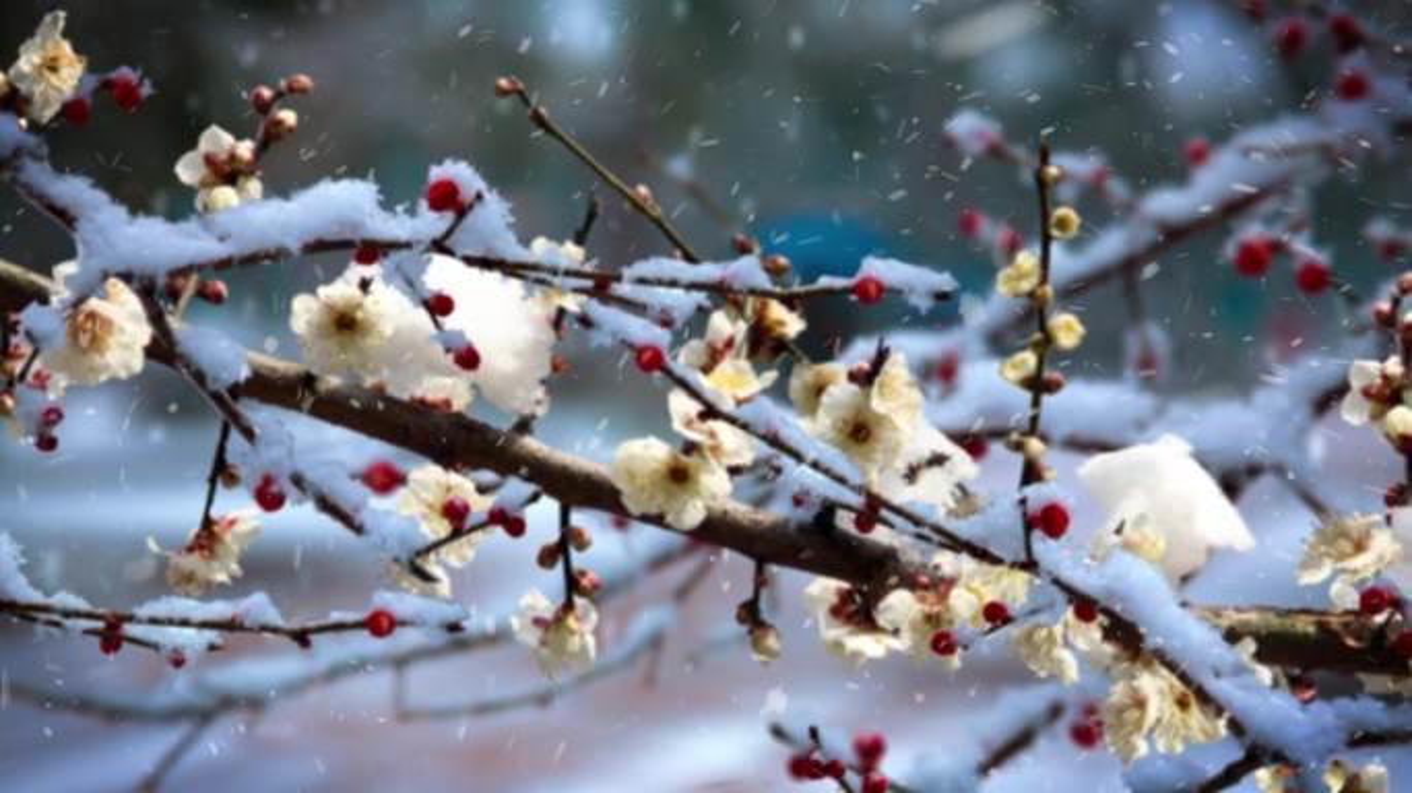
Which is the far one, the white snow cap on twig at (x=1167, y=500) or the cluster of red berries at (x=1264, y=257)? The cluster of red berries is the more distant one.
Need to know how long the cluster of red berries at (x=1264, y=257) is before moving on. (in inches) 1.0 in or so.
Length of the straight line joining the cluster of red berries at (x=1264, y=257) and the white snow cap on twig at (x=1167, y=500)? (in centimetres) I'd say 11.8 cm.
